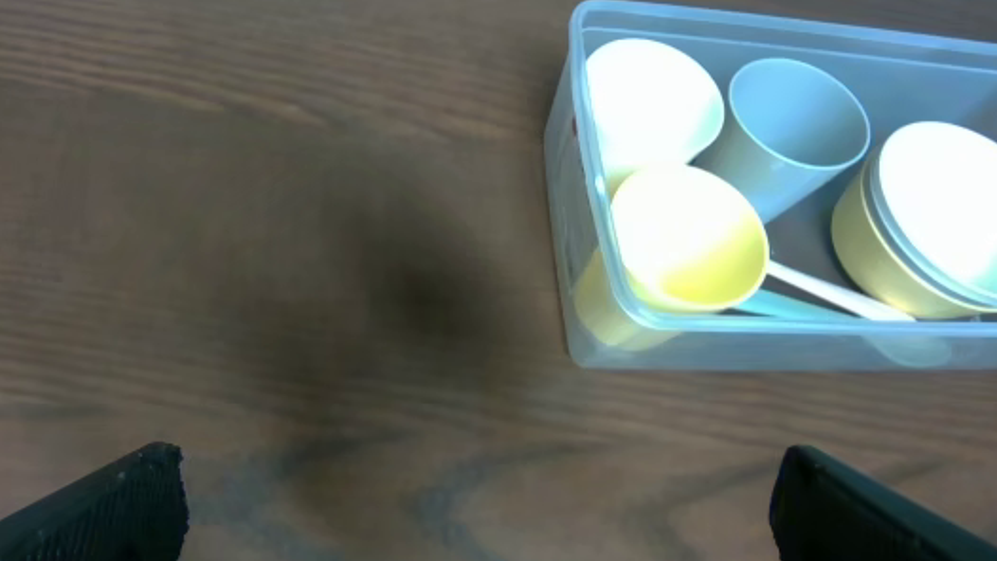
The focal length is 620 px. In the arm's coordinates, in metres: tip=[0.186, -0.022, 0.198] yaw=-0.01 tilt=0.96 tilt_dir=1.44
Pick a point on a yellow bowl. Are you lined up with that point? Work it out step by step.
Yellow bowl: pixel (876, 270)
Where the gripper would land if lowered vertically: (395, 557)
Error right in the picture ≈ 0.265 m
Error up in the picture ≈ 0.156 m
Picture right, in the arm's axes = (cos(yaw), sin(yaw)) = (cos(-0.01), sin(-0.01)) = (1.000, -0.010)
Picture up, in the arm's axes = (-sin(yaw), cos(yaw)) = (0.010, 1.000)
Move = error right × picture right + error up × picture up = 0.265 × (1.000, -0.010) + 0.156 × (0.010, 1.000) = (0.267, 0.153) m
Goal = tip + move = (0.186, -0.022) + (0.267, 0.153) = (0.453, 0.131) m
Length of the move = √(0.267² + 0.153²) = 0.308 m
Lined up (within 0.02 m)? 0.308 ≥ 0.02, so no
